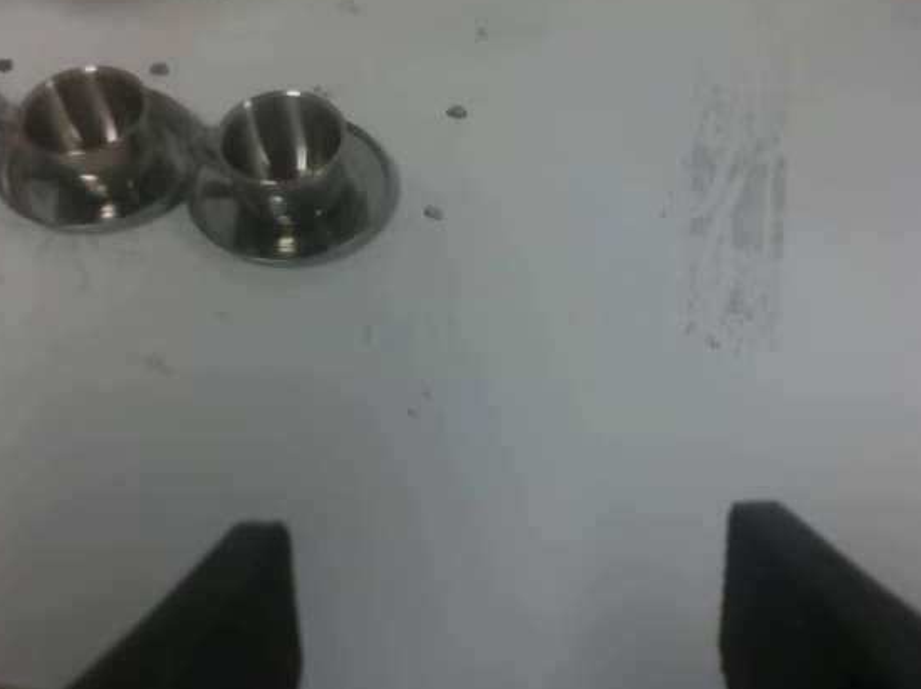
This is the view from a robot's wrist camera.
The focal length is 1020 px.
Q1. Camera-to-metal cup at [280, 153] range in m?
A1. 0.467

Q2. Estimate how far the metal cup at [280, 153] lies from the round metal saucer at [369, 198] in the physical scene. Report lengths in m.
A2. 0.045

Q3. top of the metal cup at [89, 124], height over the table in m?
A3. 0.042

